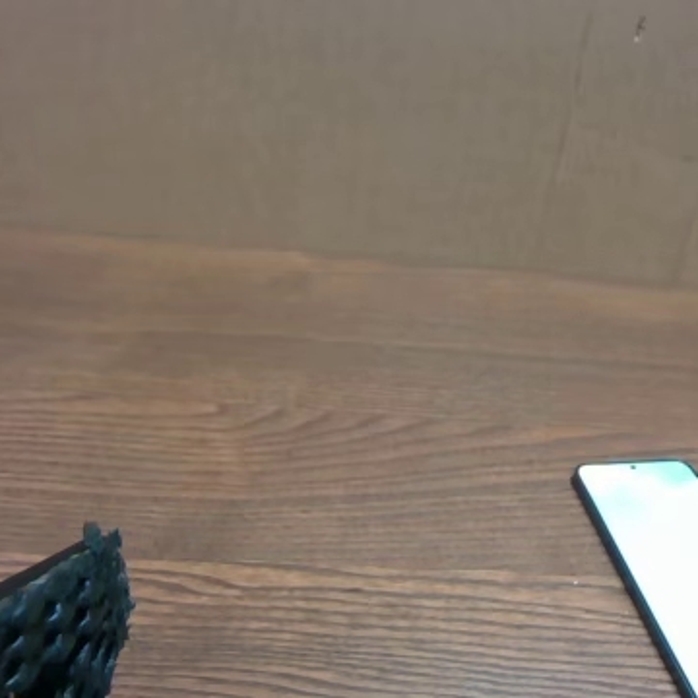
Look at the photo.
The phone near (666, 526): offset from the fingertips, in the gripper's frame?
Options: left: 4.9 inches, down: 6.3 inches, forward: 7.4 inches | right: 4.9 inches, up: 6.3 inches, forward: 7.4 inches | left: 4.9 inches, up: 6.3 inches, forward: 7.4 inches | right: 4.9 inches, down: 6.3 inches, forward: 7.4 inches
right: 4.9 inches, down: 6.3 inches, forward: 7.4 inches
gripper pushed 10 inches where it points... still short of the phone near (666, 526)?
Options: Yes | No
No
